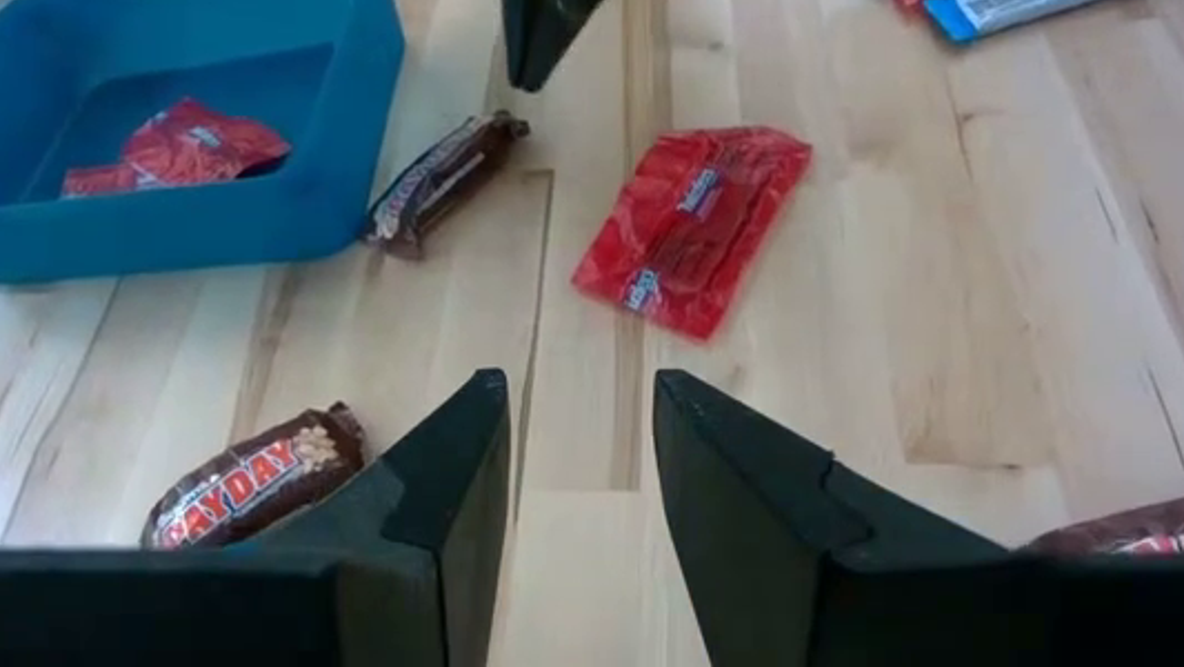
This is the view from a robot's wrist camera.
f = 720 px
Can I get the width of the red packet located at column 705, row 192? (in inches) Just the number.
2.4
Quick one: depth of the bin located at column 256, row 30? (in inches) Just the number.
17.6
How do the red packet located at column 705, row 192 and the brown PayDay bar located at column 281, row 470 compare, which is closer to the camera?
brown PayDay bar
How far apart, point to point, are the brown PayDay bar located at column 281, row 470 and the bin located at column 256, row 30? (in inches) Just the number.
11.8
